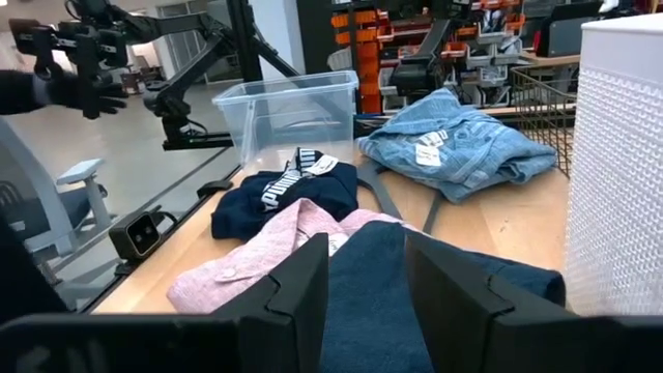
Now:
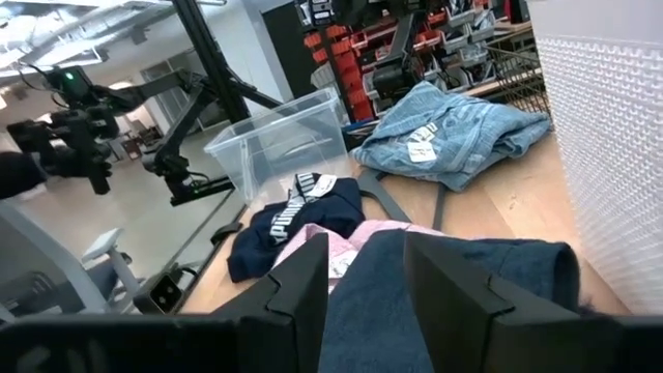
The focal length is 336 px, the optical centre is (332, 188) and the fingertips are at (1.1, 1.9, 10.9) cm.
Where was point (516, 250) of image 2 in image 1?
[508, 268]
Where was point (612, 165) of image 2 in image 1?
[624, 209]
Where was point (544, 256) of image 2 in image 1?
[536, 279]
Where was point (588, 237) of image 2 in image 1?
[575, 273]
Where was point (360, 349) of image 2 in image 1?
[340, 329]
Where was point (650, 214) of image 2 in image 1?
[649, 263]
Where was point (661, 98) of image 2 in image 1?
out of view
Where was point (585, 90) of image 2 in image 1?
[620, 130]
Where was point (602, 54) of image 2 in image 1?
[651, 97]
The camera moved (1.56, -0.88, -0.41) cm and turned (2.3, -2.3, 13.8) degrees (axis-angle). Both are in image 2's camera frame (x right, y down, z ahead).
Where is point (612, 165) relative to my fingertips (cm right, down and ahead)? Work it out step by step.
In image 1: (624, 209)
Lens distortion: small
With the camera's turn undone = (624, 209) rotated by (-2.3, 2.3, -13.8) degrees = (646, 149)
Shift in x = 646 - 612 = 34 px
Pixels from centre = 646 - 332 = 314 px
Depth = (focal length * move right - pixels from centre * move ahead) / shift = (336 * 1.56 - 314 * (-0.41)) / 34 = (524.16 - (-128.74)) / 34 = 652.9 / 34 = 19.2 cm
Right of the camera: about 16.3 cm
Down from the camera: about -1.3 cm
Offset = (right, down, depth) - fingertips = (16.3, -1.3, 19.2) - (1.1, 1.9, 10.9) = (15.2, -3.2, 8.3) cm
Between the fingers? no
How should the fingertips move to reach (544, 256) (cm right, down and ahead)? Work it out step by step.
In image 1: (536, 279)
Lens distortion: small
With the camera's turn undone = (536, 279) rotated by (-2.3, 2.3, -13.8) degrees = (575, 241)
Shift in x = 575 - 544 = 31 px
Pixels from centre = 575 - 332 = 243 px
Depth = (focal length * move right - pixels from centre * move ahead) / shift = (336 * 1.56 - 243 * (-0.41)) / 31 = (524.16 - (-99.63)) / 31 = 623.79 / 31 = 20.1 cm
Right of the camera: about 12.9 cm
Down from the camera: about 4.1 cm
Offset = (right, down, depth) - fingertips = (12.9, 4.1, 20.1) - (1.1, 1.9, 10.9) = (11.8, 2.2, 9.2) cm
Between the fingers? no
